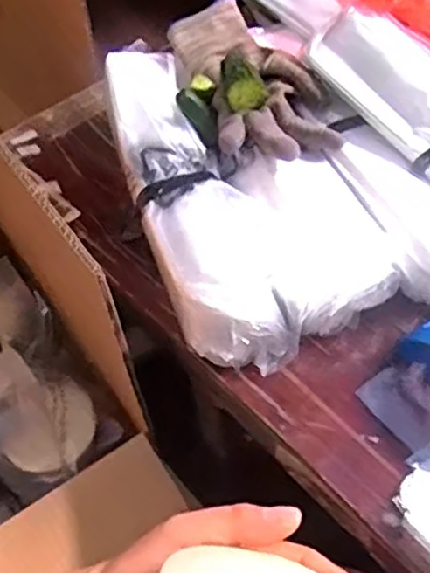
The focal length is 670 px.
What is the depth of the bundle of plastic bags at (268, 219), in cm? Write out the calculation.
Endpoints: (138, 50), (264, 375)
Real size ~ 28.3 cm
Size in pixels = sqrt((264 - 138)**2 + (375 - 50)**2) = 349 px
Distance from the camera = focal length * real size / size in pixels = 670 * 28.3 / 349 = 54.3 cm
